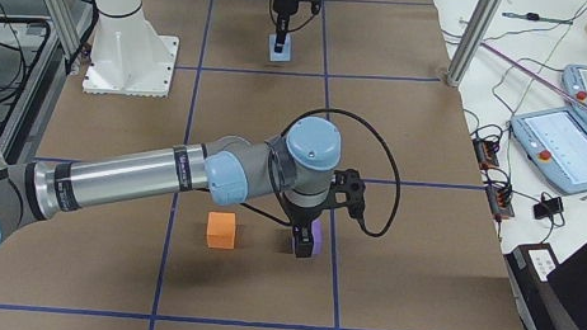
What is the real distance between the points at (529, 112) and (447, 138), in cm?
41.1
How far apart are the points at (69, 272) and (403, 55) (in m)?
1.197
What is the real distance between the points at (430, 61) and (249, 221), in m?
0.828
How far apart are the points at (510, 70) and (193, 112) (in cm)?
111.7
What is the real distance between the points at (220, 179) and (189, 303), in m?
0.485
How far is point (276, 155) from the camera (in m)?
0.653
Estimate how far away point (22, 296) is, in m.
1.047
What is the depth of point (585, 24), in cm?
176.7
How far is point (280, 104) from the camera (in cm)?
139.1
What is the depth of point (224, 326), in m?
1.008
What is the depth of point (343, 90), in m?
1.428
